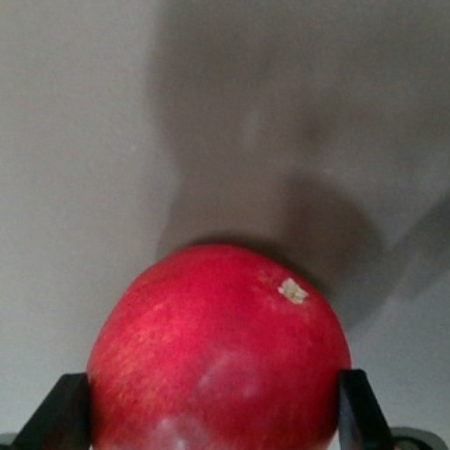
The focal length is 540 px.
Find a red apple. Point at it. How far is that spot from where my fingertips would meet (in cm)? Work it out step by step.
Where the fingertips would meet: at (214, 391), depth: about 16.4 cm
Red apple: at (220, 353), depth: about 13.5 cm
Ahead = object depth - fingertip depth = 13.5 - 16.4 = -2.9 cm
Right of the fingertips: about 0.4 cm
Down from the fingertips: about -2.0 cm
Total distance = sqrt(ahead^2 + right^2 + down^2) = sqrt((-2.9)^2 + 0.4^2 + (-2.0)^2) = 3.5 cm
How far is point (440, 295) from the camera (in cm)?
16.7
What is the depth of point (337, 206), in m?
0.159
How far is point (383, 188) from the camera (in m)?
0.152
